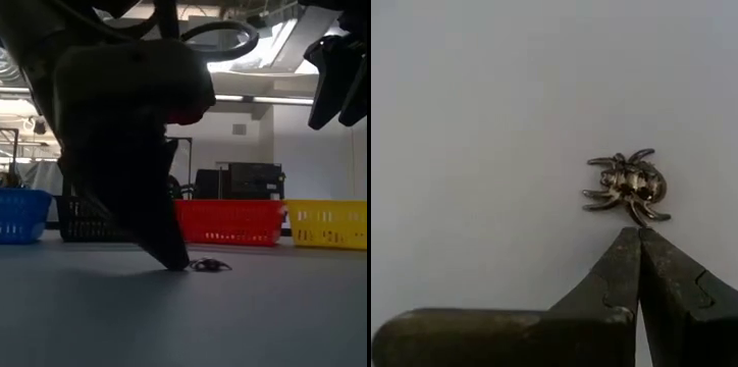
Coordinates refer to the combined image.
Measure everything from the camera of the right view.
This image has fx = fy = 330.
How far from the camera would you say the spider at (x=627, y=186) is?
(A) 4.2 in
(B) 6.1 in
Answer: A
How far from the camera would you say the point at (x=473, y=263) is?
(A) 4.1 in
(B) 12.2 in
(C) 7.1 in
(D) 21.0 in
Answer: A
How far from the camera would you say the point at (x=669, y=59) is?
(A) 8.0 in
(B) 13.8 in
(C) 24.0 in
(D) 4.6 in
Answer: D
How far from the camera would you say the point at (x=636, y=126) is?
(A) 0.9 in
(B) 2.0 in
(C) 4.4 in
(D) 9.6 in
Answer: C
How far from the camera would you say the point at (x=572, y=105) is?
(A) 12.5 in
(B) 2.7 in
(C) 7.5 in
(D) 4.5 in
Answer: D
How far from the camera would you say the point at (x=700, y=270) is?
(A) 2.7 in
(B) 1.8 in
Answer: A
